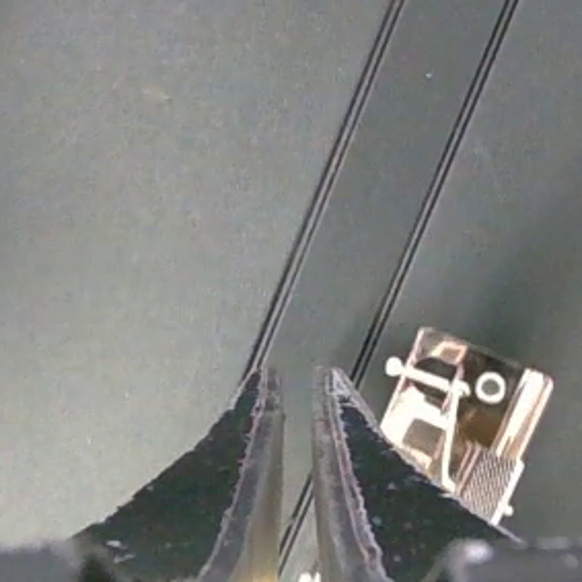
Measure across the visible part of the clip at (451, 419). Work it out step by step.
Physical size ~ 2.9 cm
Edges: (391, 395), (528, 451)
Size in the image = sqrt((528 - 391)**2 + (451 - 395)**2) = 148 px
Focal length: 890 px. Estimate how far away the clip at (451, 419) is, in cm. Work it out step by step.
Distance = focal length * physical size / size in the image = 890 * 2.9 / 148 = 17.4 cm
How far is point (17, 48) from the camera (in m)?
0.181
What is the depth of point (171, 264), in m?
0.182
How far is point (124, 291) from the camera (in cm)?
18.4
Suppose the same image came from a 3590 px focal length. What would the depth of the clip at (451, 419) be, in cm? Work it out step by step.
Distance = focal length * physical size / size in the image = 3590 * 2.9 / 148 = 70.3 cm
